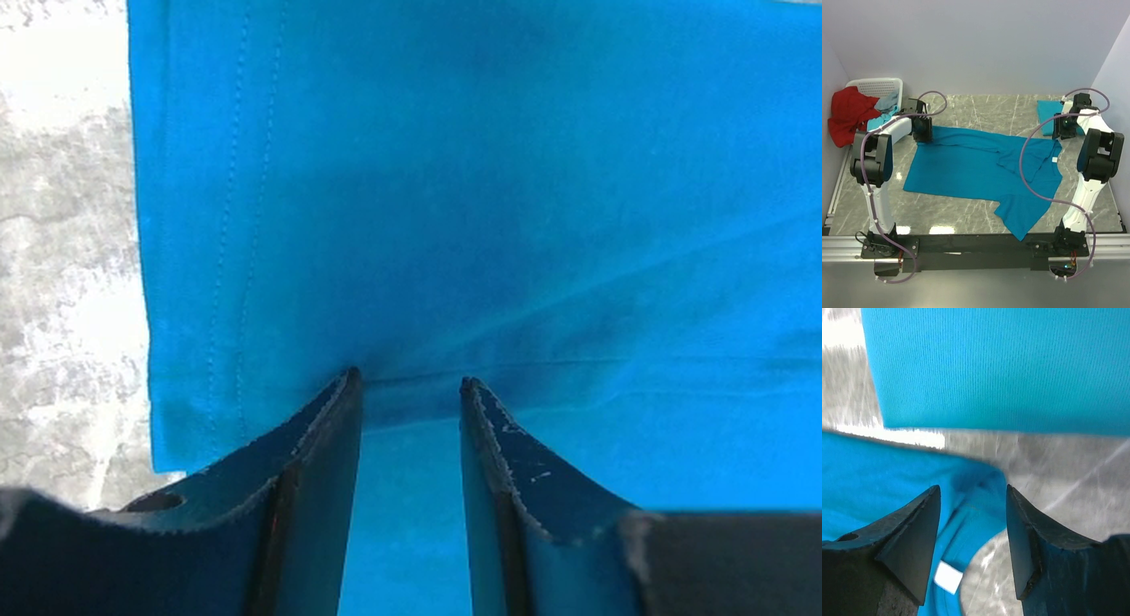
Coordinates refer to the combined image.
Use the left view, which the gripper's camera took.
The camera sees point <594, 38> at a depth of 13.3 cm.
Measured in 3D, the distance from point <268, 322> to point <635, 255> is 9.1 cm.
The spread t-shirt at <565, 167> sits 14.4 cm from the camera.
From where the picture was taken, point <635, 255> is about 15.4 cm away.
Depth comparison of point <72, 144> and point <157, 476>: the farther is point <157, 476>.
